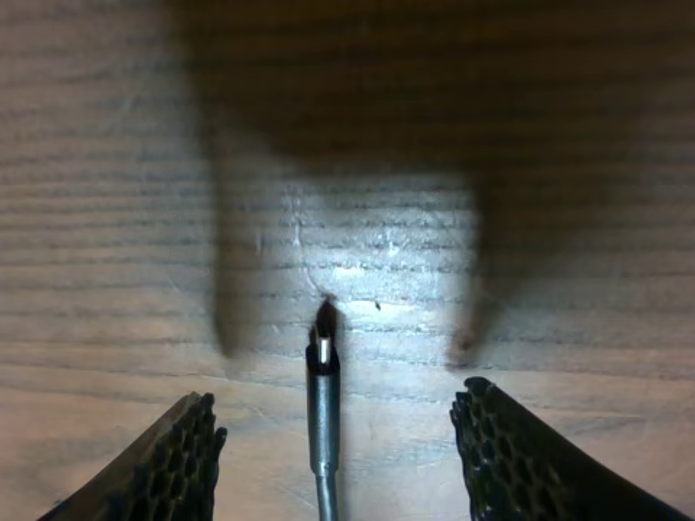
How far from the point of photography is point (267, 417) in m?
0.117

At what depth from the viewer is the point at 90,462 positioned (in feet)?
0.443

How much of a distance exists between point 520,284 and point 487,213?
0.056ft

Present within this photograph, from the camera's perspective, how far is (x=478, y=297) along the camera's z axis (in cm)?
9.1

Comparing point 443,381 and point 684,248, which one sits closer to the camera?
point 684,248

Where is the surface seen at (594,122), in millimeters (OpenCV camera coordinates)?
(36, -20, 71)

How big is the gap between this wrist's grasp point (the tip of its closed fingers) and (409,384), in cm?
2.4

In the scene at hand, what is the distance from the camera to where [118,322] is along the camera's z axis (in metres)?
0.101

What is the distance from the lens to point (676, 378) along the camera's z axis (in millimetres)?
100

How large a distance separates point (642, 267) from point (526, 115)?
36mm

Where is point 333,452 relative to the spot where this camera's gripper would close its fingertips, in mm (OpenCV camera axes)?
(2, 12, 18)

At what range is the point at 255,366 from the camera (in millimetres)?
106

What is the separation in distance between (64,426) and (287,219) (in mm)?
96

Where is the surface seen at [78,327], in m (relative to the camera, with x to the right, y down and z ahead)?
(-0.061, 0.015, 0.102)

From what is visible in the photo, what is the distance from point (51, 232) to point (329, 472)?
0.272ft

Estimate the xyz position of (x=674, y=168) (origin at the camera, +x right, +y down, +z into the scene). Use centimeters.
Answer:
(5.0, -1.4, 7.4)

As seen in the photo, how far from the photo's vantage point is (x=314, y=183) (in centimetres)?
7.8

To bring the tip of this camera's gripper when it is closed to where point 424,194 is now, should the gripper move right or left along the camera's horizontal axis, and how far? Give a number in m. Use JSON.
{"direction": "right", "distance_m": 0.019}

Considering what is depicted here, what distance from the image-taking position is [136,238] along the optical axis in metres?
0.087

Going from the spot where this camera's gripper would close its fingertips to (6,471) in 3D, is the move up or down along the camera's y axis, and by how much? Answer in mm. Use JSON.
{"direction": "down", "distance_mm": 33}

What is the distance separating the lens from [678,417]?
0.349ft

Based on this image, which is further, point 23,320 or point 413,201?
point 23,320

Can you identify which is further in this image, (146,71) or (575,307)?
(575,307)

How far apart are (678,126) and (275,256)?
66 mm

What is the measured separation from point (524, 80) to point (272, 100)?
3.7 cm
